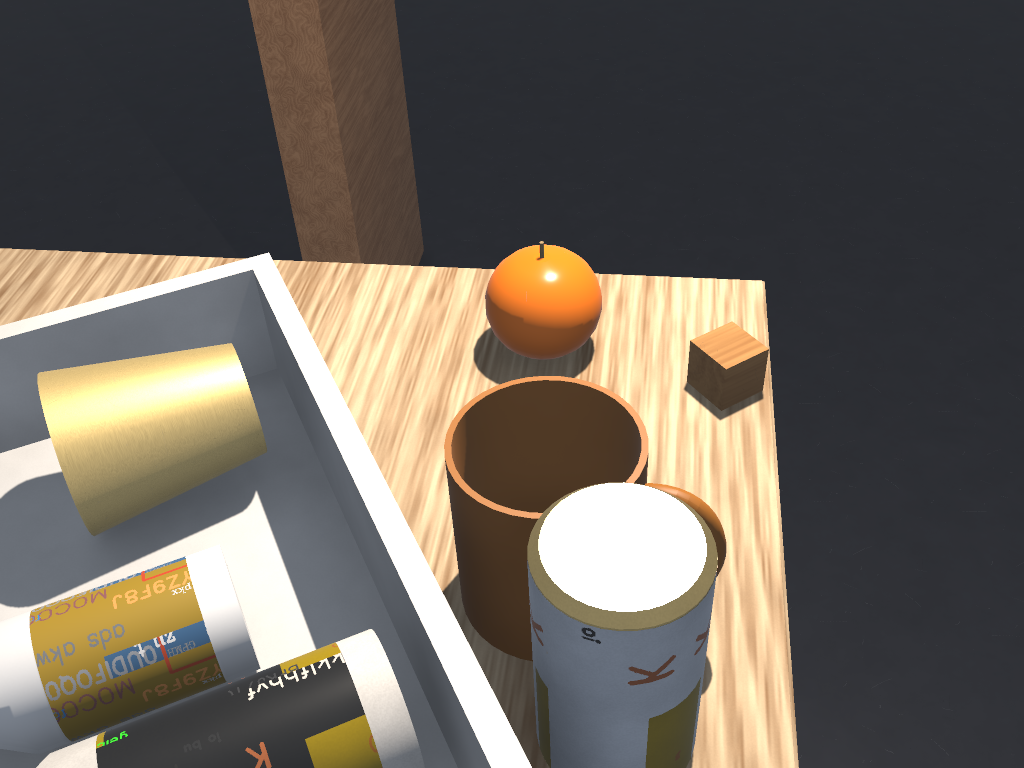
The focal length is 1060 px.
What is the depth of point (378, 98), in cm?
185.8
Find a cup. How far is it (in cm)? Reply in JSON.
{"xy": [148, 428], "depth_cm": 50.1}
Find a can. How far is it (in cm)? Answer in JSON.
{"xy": [619, 626], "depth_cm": 34.4}
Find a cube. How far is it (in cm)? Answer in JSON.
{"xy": [727, 365], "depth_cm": 57.6}
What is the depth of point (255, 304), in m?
0.602
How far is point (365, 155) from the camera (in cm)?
179.8
